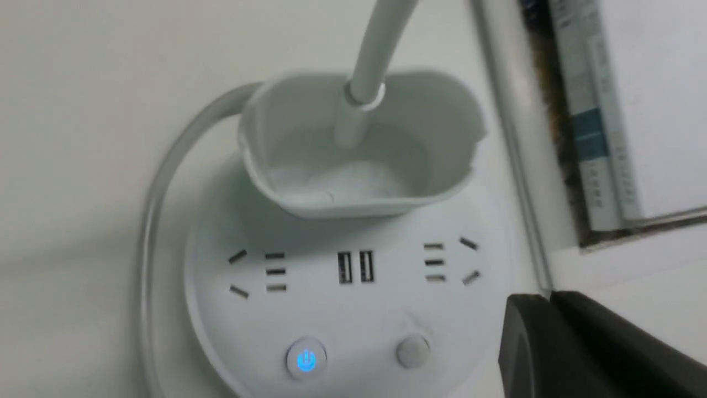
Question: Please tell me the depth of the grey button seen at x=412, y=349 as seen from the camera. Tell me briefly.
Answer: Roughly 19.9 cm.

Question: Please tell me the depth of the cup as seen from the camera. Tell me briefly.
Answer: Roughly 19.7 cm.

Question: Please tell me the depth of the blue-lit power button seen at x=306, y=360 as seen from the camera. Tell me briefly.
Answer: Roughly 19.5 cm.

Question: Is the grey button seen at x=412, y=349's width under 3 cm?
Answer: yep

